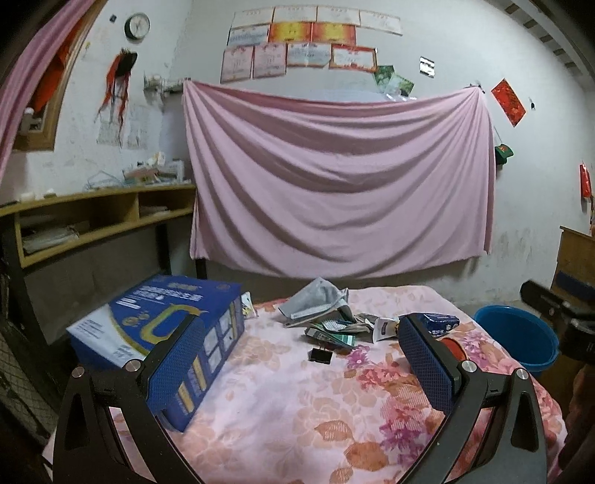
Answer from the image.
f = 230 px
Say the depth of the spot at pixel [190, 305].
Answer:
221mm
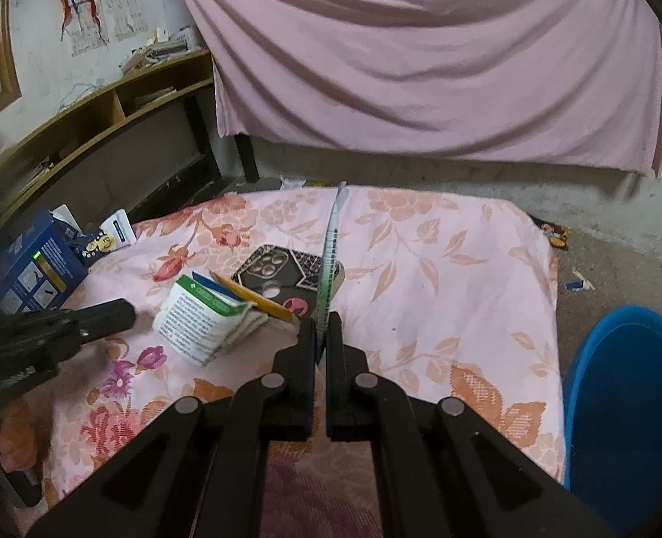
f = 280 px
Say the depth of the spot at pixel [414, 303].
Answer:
162mm
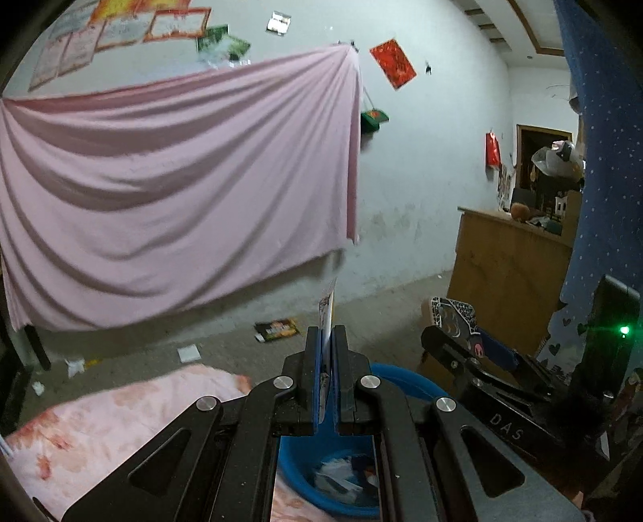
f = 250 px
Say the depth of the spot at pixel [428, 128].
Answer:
1405mm
